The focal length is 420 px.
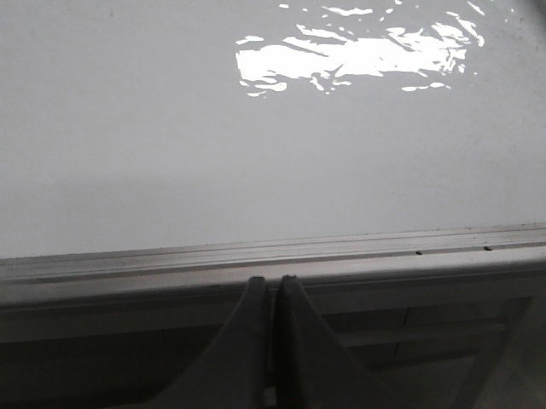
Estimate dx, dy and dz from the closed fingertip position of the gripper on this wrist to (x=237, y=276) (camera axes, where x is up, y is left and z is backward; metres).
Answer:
(-0.003, 0.014, -0.055)

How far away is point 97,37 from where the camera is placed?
20.3 cm

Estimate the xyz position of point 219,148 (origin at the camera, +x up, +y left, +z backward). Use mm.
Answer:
(18, 25, -199)

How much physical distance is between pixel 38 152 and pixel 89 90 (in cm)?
3.6

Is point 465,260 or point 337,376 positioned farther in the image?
point 465,260

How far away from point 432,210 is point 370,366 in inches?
3.32

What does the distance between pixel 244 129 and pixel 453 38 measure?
0.385ft

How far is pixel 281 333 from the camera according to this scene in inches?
3.85

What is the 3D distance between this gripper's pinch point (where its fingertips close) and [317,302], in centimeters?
6.7

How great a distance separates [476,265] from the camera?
18.6 cm

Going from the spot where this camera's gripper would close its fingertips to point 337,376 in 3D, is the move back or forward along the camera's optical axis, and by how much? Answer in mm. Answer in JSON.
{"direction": "back", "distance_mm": 46}

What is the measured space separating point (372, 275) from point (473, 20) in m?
0.144

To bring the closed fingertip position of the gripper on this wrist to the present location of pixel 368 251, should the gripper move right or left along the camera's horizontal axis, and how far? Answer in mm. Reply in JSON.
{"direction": "right", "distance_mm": 42}

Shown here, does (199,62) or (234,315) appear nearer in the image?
(234,315)

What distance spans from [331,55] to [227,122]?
6.3cm

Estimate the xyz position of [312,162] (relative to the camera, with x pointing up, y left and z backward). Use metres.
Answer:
(0.012, -0.019, -0.201)

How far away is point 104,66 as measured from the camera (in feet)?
0.658

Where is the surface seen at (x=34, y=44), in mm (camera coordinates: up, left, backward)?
(67, 112, -199)

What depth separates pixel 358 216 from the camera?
198 mm

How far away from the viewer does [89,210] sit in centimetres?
18.7

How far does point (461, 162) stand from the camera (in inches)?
8.15

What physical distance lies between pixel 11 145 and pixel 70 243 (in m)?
0.052

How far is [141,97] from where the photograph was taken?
0.200 meters

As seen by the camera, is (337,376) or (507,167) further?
(507,167)

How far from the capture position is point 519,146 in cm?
21.1
